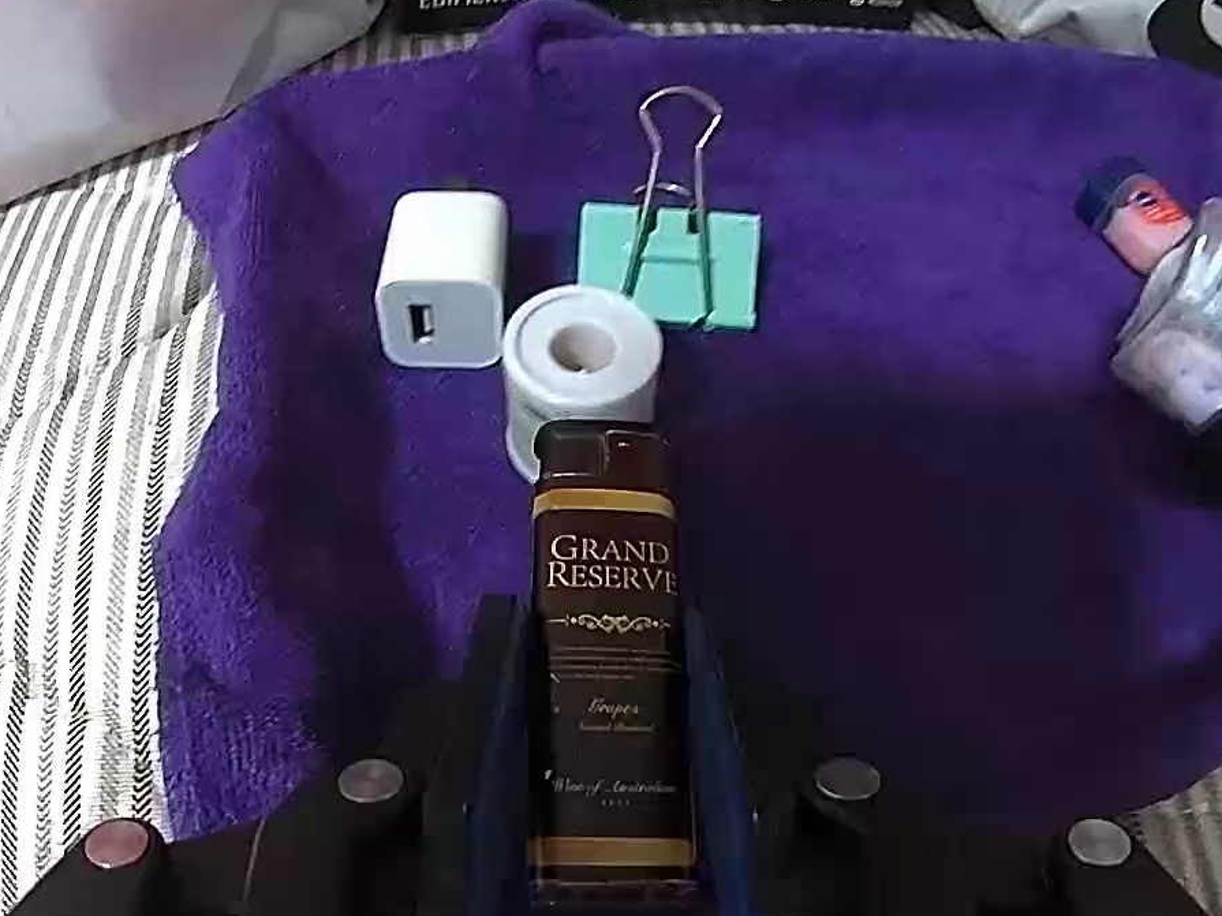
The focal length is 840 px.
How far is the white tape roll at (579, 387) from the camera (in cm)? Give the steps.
True size: about 2.7 cm
Opposite edges: (503, 385), (657, 377)
Size in the image = sqrt((657 - 503)^2 + (385 - 377)^2) = 154 px
Depth = focal length * true size / size in the image = 840 * 2.7 / 154 = 14.7 cm
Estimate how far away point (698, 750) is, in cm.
9.7
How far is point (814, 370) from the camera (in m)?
0.188
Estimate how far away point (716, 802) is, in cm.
8.4
